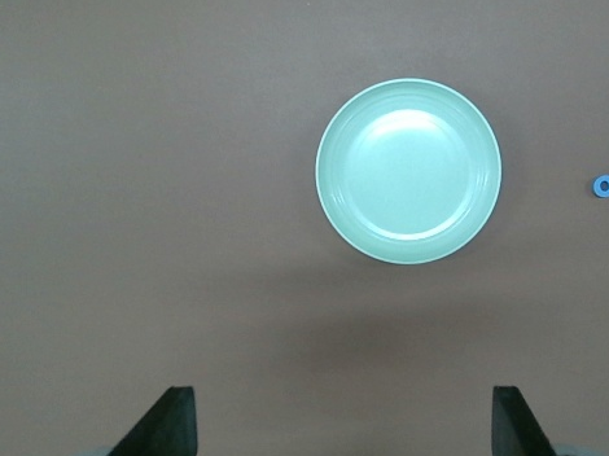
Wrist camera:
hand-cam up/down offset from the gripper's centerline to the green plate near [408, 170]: up: 69 mm
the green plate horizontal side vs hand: right
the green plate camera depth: 556 mm
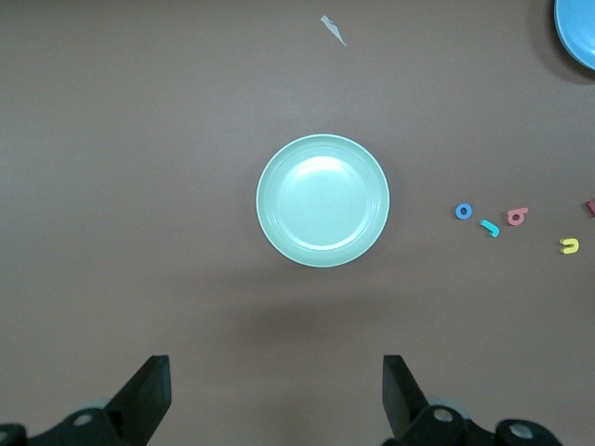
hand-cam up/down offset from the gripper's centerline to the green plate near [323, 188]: up: 87 mm
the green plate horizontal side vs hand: right
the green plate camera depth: 553 mm
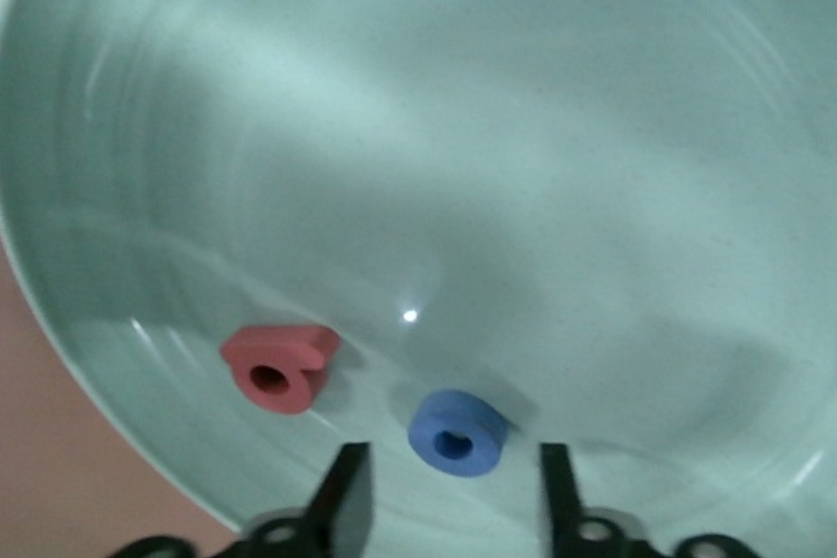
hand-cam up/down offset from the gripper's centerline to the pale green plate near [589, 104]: up: 90 mm
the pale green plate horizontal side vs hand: right
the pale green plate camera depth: 119 mm
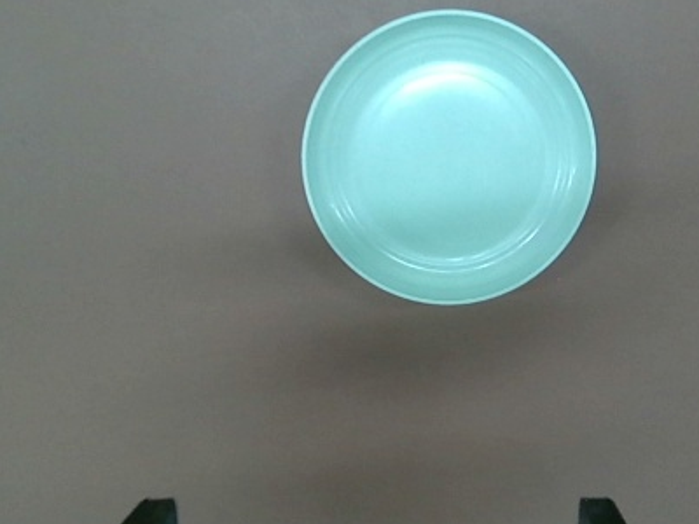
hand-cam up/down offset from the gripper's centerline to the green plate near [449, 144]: up: 114 mm
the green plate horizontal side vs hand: right
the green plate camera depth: 473 mm
